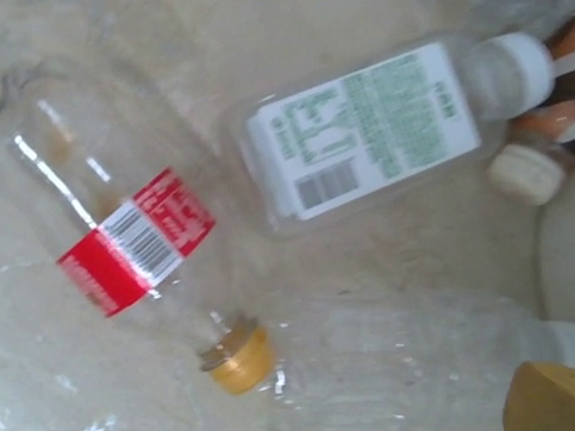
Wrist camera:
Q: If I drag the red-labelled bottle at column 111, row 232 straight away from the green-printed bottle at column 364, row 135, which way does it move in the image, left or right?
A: left
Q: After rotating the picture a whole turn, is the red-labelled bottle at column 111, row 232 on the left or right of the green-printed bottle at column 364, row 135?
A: left
